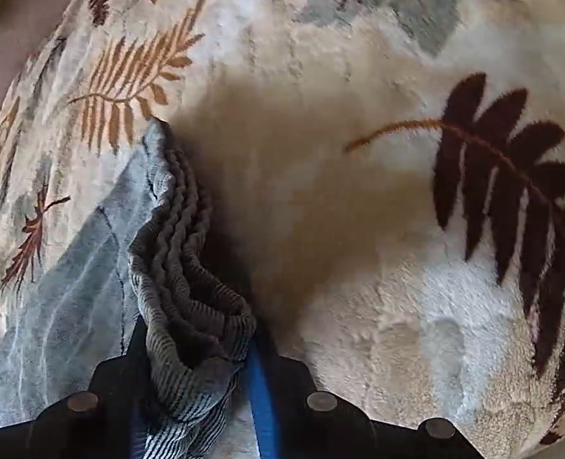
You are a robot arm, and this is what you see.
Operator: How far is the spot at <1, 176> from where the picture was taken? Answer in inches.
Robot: 15
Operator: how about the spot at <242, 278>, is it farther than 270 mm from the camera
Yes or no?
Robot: no
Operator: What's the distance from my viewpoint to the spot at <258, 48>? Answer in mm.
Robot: 205
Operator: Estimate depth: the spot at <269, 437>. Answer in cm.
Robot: 8
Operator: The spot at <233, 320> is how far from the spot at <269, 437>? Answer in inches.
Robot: 2
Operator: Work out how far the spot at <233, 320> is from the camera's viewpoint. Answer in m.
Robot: 0.12
